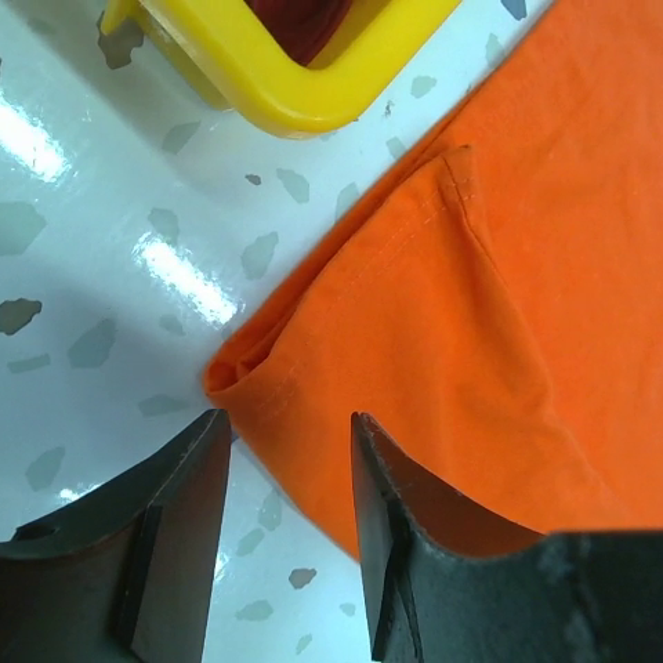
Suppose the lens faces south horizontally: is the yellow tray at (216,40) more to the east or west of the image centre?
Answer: east
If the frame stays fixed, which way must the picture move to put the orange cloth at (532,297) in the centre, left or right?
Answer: left
